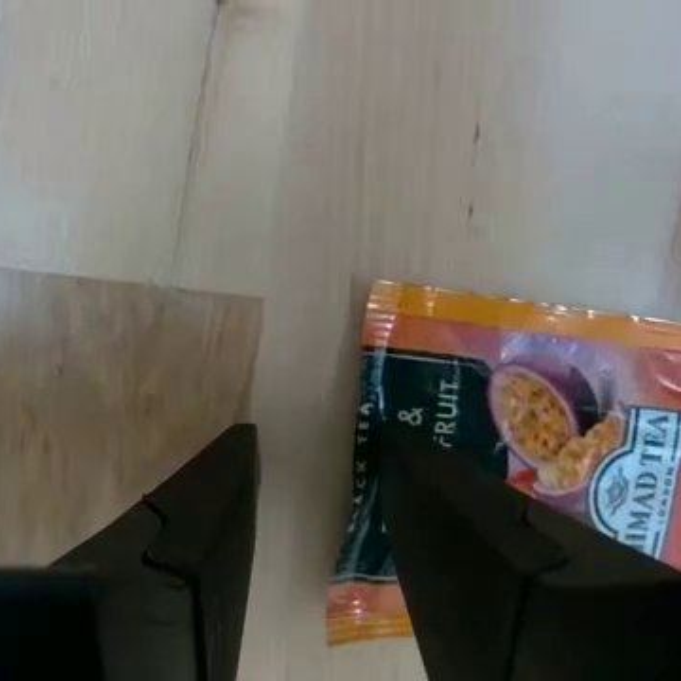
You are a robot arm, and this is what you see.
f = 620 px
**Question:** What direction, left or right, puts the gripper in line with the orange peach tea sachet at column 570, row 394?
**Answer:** Right

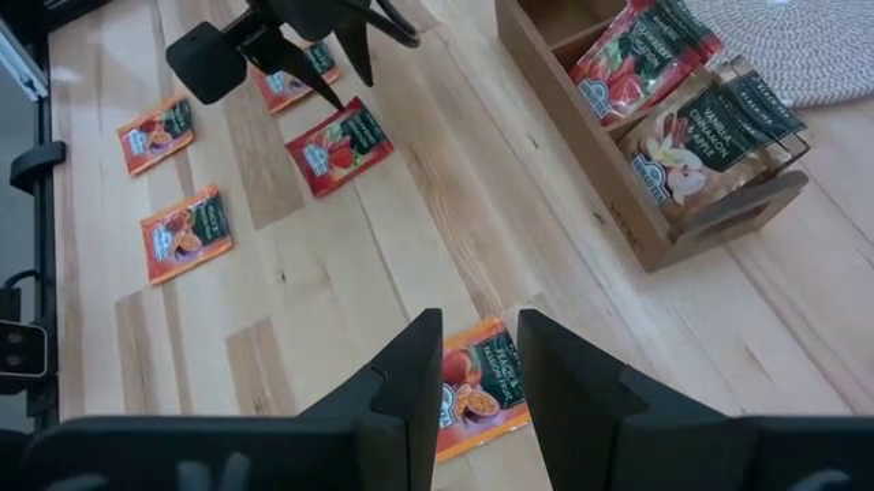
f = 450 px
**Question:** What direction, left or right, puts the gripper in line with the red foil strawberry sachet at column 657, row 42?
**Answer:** Right

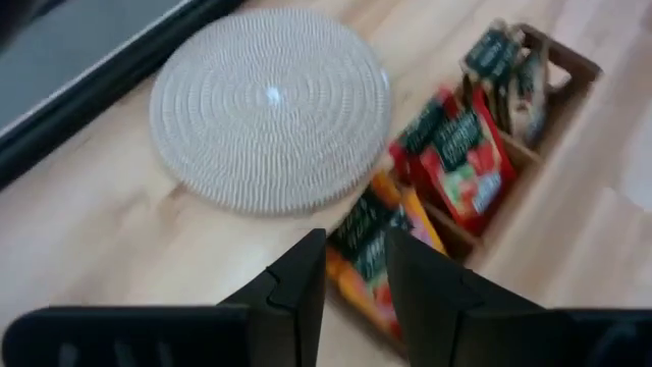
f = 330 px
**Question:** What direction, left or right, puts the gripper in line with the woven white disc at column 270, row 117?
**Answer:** Left

